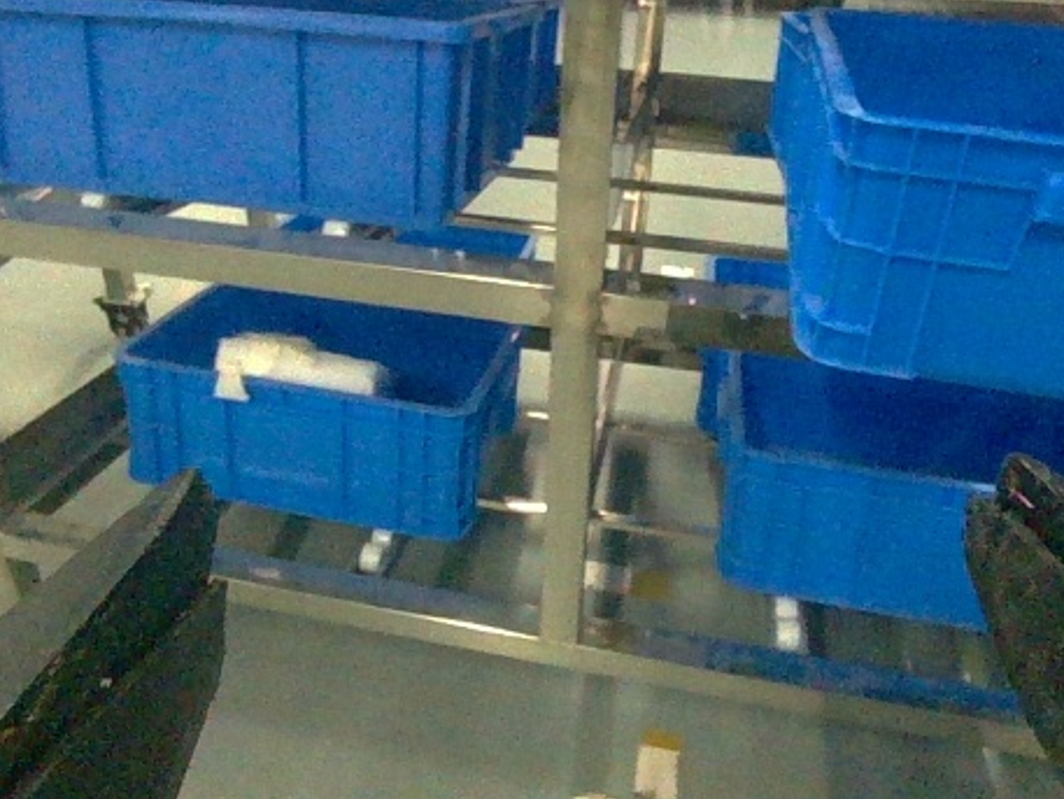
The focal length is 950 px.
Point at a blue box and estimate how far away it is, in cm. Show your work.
Pixel: (357, 460)
Endpoints: (125, 383), (489, 434)
Span in pixels = sqrt((489 - 125)**2 + (434 - 383)**2) = 368 px
Real span ~ 41.1 cm
Distance = focal length * real span / span in pixels = 950 * 41.1 / 368 = 106.1 cm
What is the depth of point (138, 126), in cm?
80.8
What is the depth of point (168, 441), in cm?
107.1
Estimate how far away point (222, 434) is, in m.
1.05
